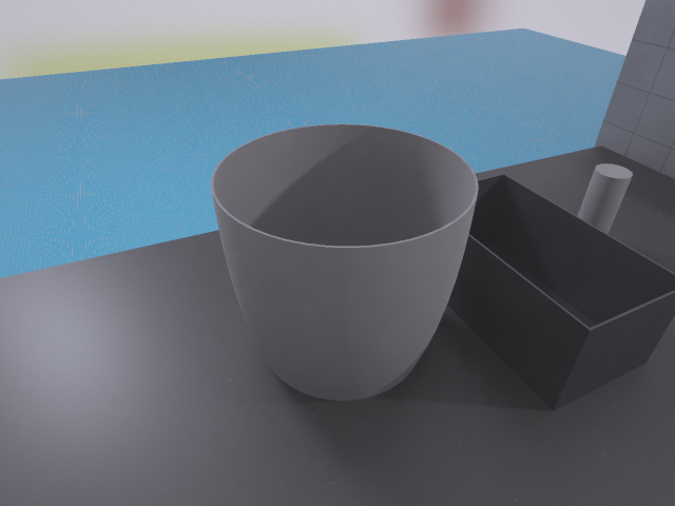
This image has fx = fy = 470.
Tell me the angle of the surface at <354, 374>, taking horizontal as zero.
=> Around 79°.
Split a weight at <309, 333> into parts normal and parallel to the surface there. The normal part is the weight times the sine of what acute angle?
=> Around 6°.
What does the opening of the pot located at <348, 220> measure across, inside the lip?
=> Around 17.6 cm.
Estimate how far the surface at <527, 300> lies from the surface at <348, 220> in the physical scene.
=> Around 17.5 cm.
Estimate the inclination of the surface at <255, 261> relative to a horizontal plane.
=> Around 89°.
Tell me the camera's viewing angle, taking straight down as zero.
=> Around 54°.
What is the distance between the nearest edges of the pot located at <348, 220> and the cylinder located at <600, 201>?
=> Around 21.3 cm.
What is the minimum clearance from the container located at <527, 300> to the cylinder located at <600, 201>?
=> Around 8.6 cm.
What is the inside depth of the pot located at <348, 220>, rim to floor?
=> Around 15.6 cm.
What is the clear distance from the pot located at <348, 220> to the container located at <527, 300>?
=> Around 2.1 cm.
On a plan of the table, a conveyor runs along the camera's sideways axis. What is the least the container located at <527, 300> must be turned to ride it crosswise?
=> Around 26°.
